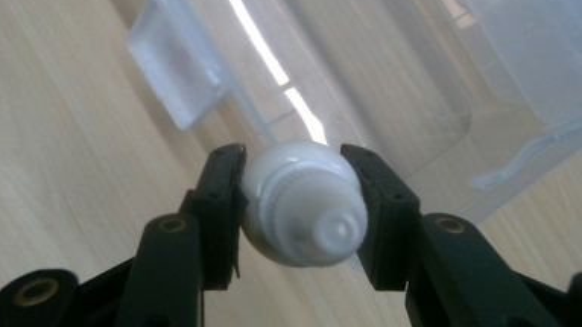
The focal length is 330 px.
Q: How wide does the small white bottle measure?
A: 28 mm
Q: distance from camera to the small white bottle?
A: 74 mm
